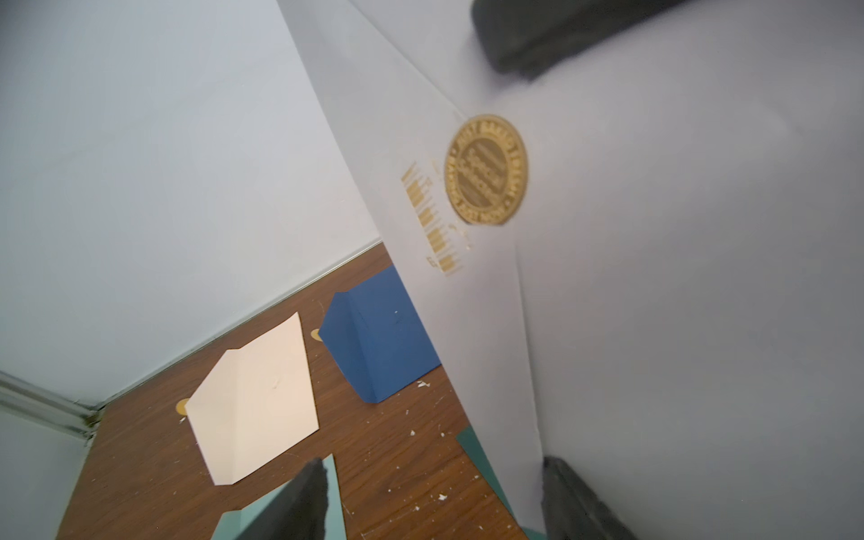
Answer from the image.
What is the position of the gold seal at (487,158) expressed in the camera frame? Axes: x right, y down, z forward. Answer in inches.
[0.5, -1.2, 2.8]
